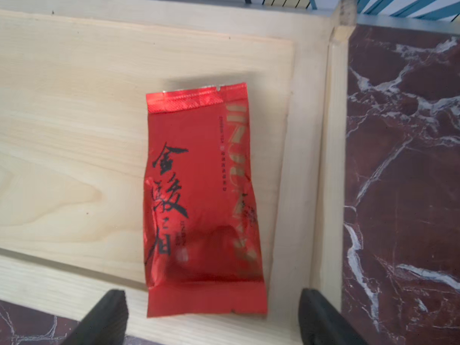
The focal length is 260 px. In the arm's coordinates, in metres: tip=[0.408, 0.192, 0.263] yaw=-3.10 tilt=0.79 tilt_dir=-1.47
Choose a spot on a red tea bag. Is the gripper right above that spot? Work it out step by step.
Red tea bag: at (203, 260)
Going straight down, the gripper lands at: (215, 293)
Error right in the picture ≈ -0.005 m
Error up in the picture ≈ 0.012 m
Picture right, in the arm's axes = (cos(yaw), sin(yaw)) = (cos(-3.10), sin(-3.10)) = (-0.999, -0.042)
Picture up, in the arm's axes = (-sin(yaw), cos(yaw)) = (0.042, -0.999)
Move = error right × picture right + error up × picture up = -0.005 × (-0.999, -0.042) + 0.012 × (0.042, -0.999) = (0.005, -0.012) m
Goal = tip + move = (0.408, 0.192) + (0.005, -0.012) = (0.413, 0.180) m
Distance to move = √(0.005² + (-0.012)²) = 0.013 m
Lined up (within 0.02 m)? 0.013 < 0.02, so yes
